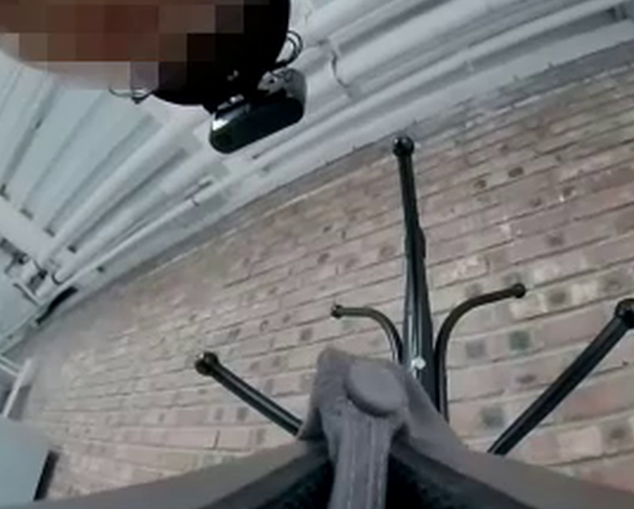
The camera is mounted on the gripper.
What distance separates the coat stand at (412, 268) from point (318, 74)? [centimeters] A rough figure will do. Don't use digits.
Ninety-seven centimetres
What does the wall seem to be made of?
Brick
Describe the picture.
A tilted view looks up at a black coat stand with grey fabric in front of it, a brick wall and white ceiling with pipes behind, and a partly visible, blurred head with a black device at the top.
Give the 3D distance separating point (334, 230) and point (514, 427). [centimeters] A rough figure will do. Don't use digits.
Eighty-six centimetres
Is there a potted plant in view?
No, there is no potted plant in view.
